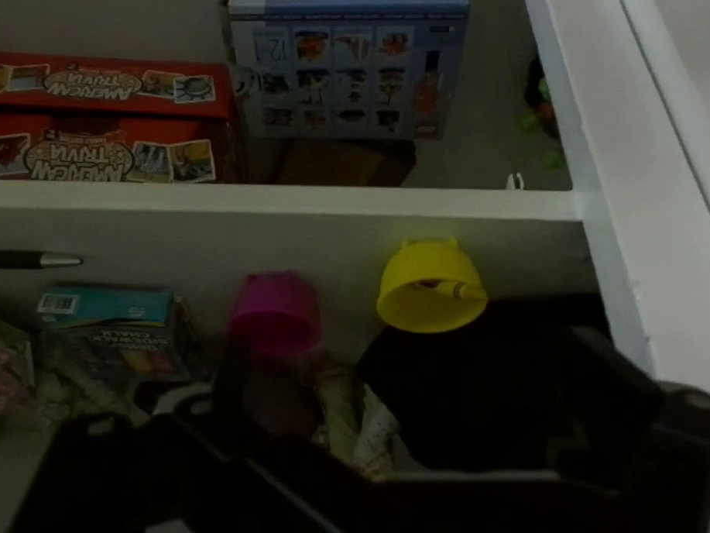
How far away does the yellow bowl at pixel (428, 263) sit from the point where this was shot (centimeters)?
30.6 centimeters
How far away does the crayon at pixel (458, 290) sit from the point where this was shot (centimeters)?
30.3 centimeters
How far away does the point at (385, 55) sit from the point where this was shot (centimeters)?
48.4 centimeters
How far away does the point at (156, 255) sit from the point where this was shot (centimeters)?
34.3 centimeters
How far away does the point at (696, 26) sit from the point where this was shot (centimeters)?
33.6 centimeters
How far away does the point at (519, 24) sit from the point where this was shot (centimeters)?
52.5 centimeters
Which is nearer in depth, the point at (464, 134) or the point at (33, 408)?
the point at (33, 408)
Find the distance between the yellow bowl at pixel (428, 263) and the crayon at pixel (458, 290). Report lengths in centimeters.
2.1 centimeters
